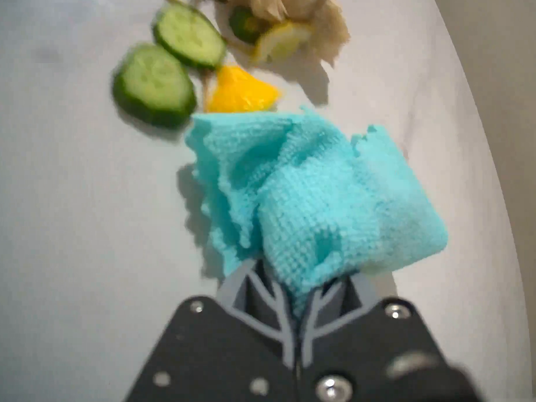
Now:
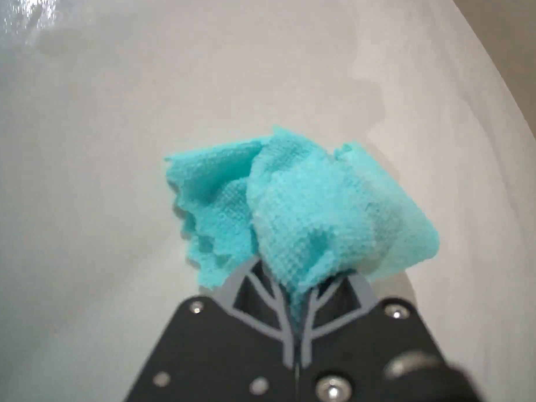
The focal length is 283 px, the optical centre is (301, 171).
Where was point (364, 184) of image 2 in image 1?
moved
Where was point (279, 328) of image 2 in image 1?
on the gripper
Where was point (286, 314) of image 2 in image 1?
on the gripper
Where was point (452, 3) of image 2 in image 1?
[496, 173]
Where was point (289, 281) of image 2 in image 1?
moved
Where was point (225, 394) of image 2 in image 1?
on the gripper
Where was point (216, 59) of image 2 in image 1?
out of view
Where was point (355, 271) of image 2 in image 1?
on the gripper
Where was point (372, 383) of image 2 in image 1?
on the gripper
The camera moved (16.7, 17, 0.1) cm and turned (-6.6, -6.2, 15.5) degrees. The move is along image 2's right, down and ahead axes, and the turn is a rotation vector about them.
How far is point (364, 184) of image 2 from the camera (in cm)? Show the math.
Match in image 1: it moved, so can't triangulate
Estimated depth ≈ 10.1 cm
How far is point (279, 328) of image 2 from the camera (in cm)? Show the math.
Match in image 1: it moves with the camera, so can't triangulate
Estimated depth ≈ 6.9 cm
